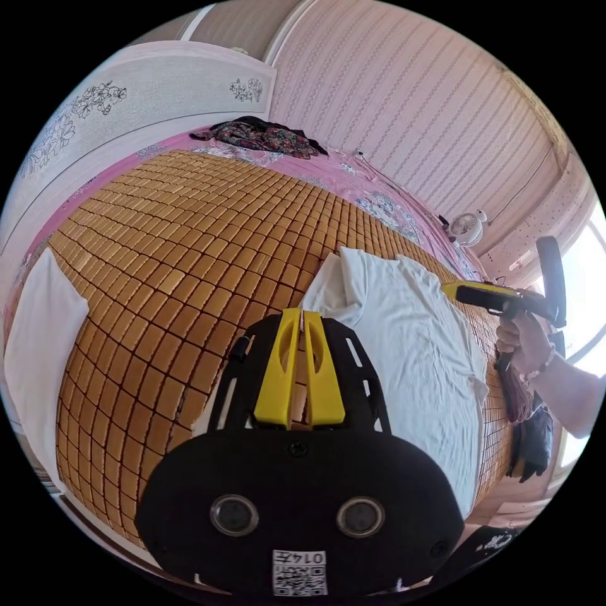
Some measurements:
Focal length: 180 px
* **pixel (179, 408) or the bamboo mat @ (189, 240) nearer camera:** pixel (179, 408)
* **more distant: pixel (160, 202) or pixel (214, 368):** pixel (160, 202)
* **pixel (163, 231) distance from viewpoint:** 21.0 centimeters
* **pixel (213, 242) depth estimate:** 23.2 centimeters
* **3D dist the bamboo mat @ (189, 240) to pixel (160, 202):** 14.6 centimeters
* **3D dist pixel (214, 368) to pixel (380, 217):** 60.7 centimeters
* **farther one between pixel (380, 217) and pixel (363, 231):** pixel (380, 217)
